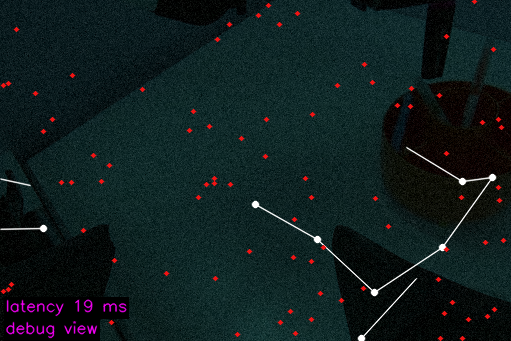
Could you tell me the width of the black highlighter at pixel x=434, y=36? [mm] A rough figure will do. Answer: Approximately 26 millimeters.
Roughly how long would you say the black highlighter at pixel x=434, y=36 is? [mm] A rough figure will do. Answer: Around 75 millimeters, longest side.
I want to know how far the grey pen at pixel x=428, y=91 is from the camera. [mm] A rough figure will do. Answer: Somewhere near 362 millimeters.
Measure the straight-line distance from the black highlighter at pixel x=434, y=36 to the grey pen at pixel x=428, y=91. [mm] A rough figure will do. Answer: ~71 millimeters
